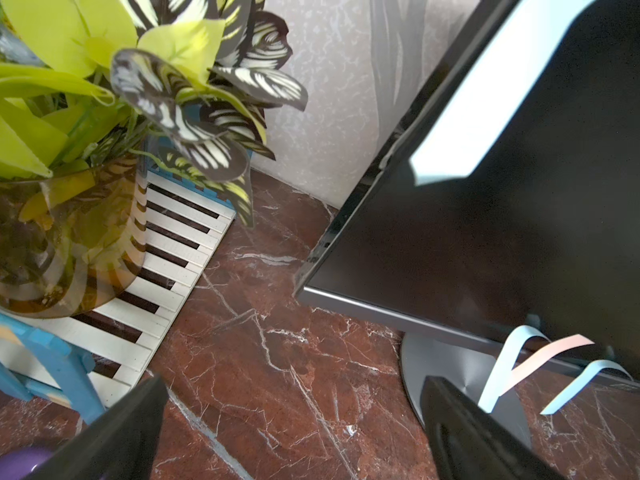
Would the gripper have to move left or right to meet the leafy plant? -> left
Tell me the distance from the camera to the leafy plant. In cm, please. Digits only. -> 10.9
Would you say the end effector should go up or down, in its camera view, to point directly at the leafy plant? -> up
